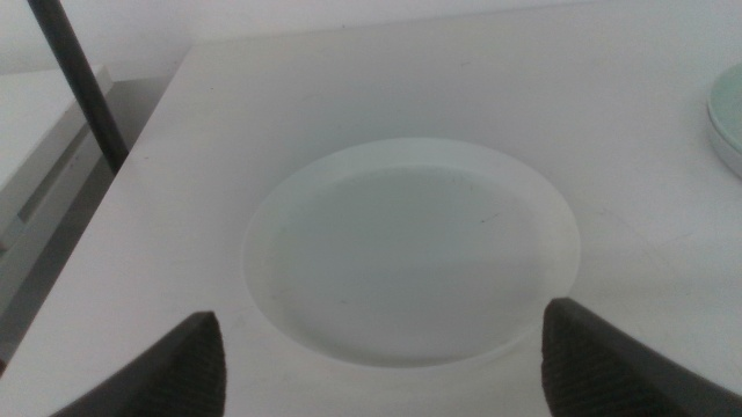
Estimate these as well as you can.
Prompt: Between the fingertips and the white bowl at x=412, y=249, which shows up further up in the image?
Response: The white bowl at x=412, y=249.

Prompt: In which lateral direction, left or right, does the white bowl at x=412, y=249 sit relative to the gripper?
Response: Right.

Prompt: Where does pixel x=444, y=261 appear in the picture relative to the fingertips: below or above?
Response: Above.

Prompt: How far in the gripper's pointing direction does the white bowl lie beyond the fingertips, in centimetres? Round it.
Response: 18cm.

